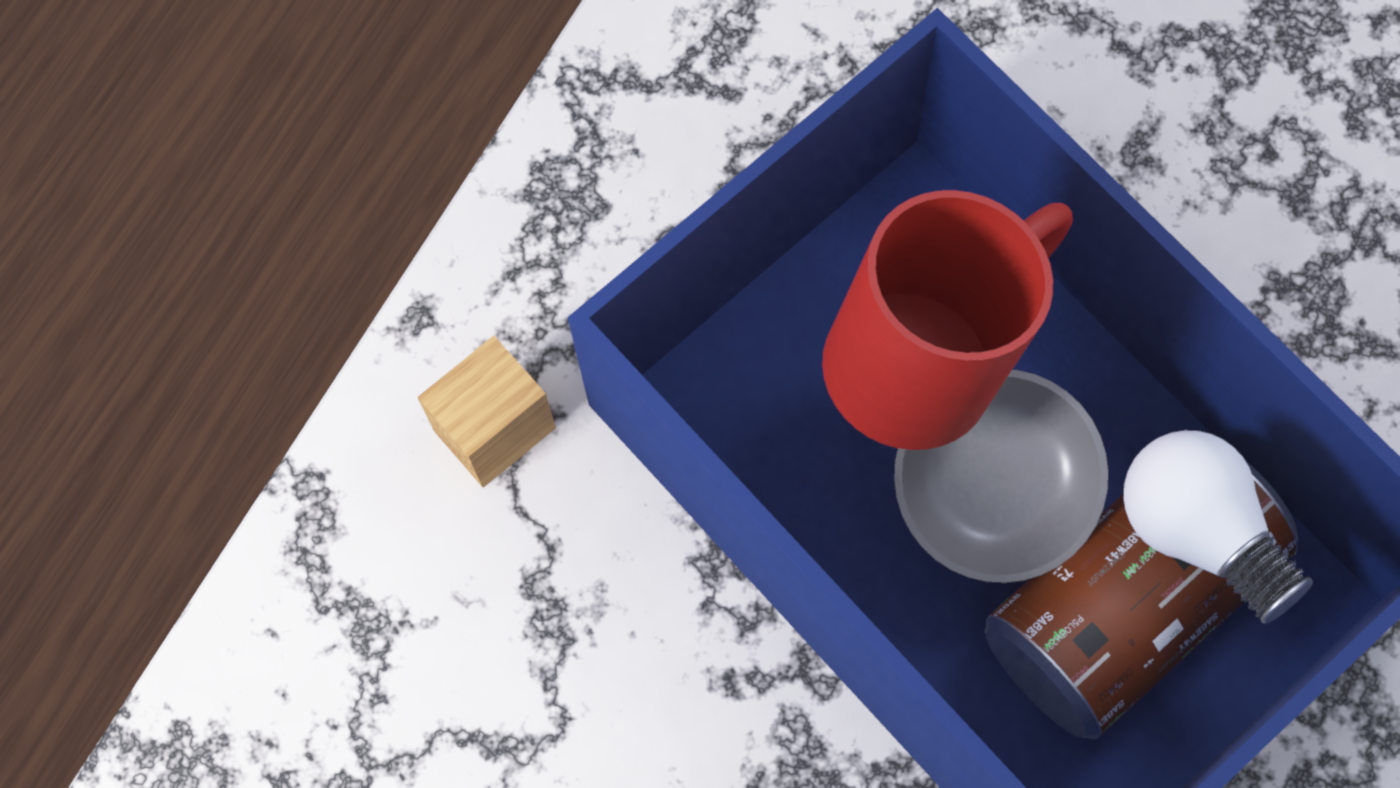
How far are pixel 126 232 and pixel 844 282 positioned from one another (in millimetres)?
917

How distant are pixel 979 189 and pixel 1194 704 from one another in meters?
0.245

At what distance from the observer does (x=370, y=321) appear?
5.720 ft

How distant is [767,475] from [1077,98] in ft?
0.757

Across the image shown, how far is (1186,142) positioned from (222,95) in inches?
38.80

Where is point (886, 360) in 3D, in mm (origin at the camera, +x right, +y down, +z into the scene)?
(70, -13, 849)

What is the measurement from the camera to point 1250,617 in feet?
3.167

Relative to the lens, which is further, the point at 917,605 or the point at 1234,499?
the point at 917,605

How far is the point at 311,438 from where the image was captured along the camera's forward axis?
1002 mm

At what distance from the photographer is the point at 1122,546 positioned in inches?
35.91

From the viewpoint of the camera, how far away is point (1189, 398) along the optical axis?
98.2 centimetres

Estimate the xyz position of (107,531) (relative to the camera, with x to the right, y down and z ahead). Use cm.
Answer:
(-44.6, 10.3, 169.9)

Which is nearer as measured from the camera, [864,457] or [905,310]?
[905,310]

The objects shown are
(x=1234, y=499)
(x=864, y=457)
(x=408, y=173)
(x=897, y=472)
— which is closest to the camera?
(x=1234, y=499)

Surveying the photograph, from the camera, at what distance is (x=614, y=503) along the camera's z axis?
990mm

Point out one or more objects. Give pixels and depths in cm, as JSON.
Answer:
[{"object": "block", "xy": [488, 411], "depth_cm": 94.9}, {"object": "can", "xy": [1114, 619], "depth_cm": 90.0}]

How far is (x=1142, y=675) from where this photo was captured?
907mm

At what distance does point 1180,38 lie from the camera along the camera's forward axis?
1.049 meters
